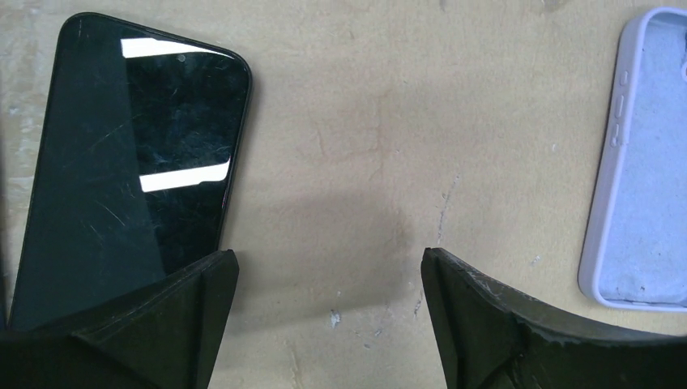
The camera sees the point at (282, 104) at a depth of 15.1 cm.
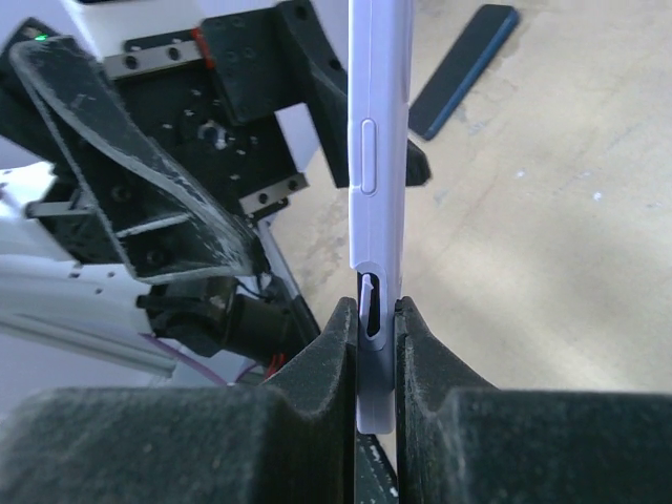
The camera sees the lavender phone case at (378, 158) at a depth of 11.1 cm.
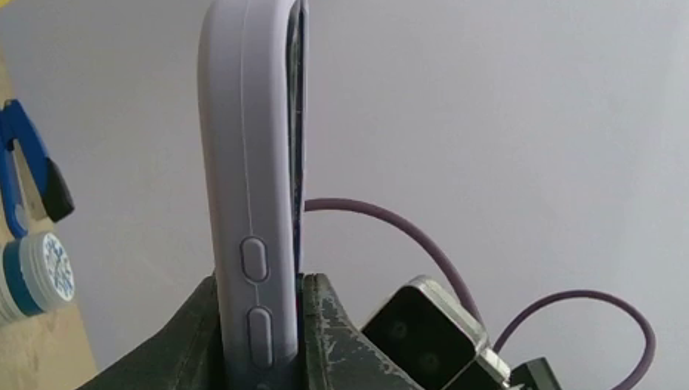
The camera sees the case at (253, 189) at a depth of 8.9 cm.
